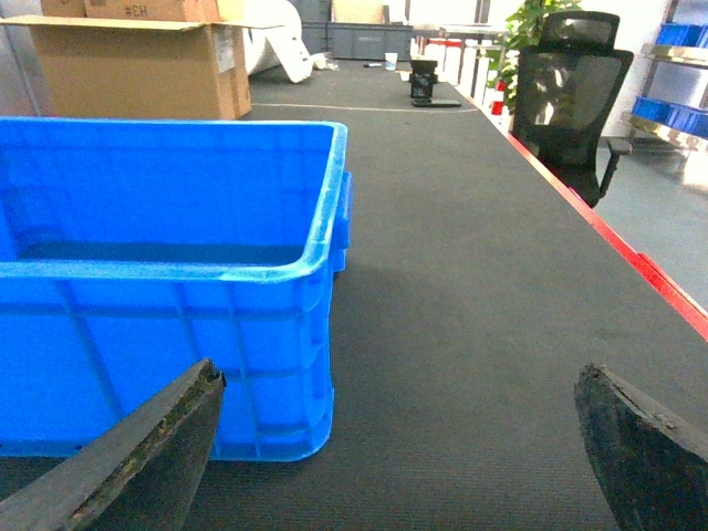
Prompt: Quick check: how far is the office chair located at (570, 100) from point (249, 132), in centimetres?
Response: About 209.0 centimetres, straight-line.

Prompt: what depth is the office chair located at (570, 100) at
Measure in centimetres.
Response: Roughly 211.4 centimetres from the viewpoint.

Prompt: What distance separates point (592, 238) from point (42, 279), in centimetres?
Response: Around 67.4 centimetres.

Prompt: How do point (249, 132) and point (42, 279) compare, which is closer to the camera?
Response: Point (42, 279) is closer.

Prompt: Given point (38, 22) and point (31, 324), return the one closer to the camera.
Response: Point (31, 324) is closest.

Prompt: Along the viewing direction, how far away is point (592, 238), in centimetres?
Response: Somewhere near 66.3 centimetres.

